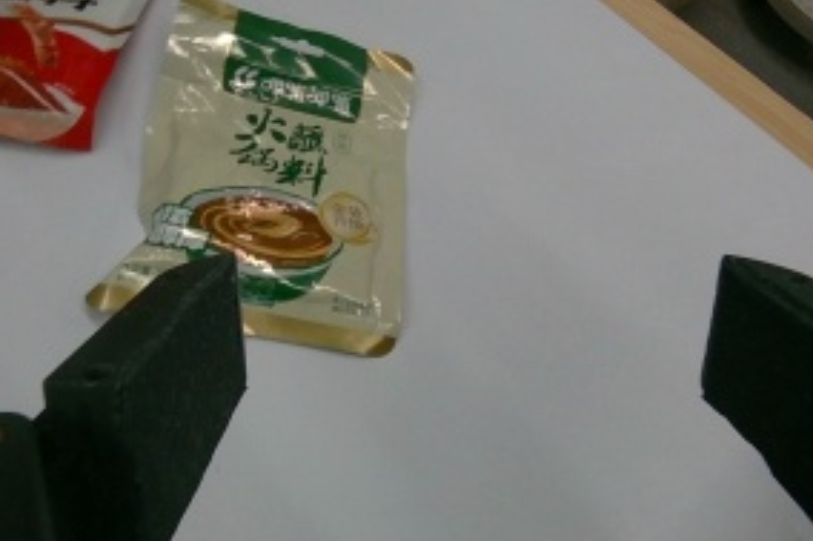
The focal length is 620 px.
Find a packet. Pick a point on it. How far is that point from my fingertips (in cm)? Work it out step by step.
Where the fingertips would meet: pixel (468, 284), depth ≈ 11.2 cm
Packet: pixel (279, 118), depth ≈ 31.7 cm
Forward = object depth − fingertip depth = 31.7 − 11.2 = 20.5 cm
Right of the fingertips ≈ -8.0 cm
Down from the fingertips ≈ -7.3 cm
Total distance = √(forward² + right² + down²) = √(20.5² + (-8.0)² + (-7.3)²) = 23.2 cm
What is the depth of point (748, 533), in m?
0.260
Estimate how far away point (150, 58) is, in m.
0.328
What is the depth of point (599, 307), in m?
0.307
